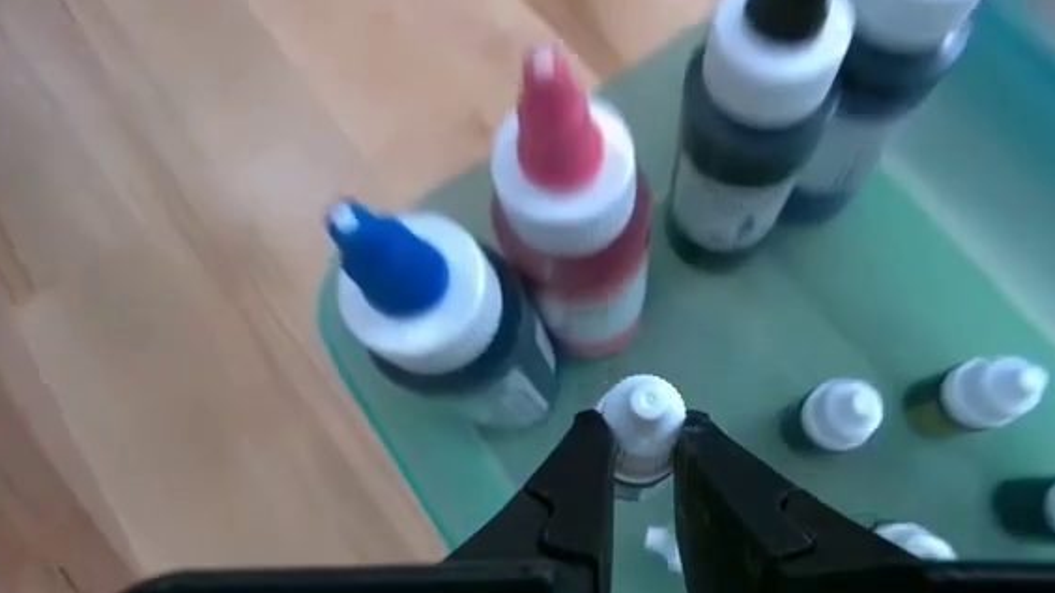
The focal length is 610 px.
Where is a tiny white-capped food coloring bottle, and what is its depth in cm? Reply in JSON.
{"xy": [640, 419], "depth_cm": 10.3}
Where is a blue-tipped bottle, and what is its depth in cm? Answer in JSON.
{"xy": [427, 315], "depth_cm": 10.5}
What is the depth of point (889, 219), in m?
0.206
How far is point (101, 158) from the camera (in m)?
0.238
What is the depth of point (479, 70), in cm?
23.5
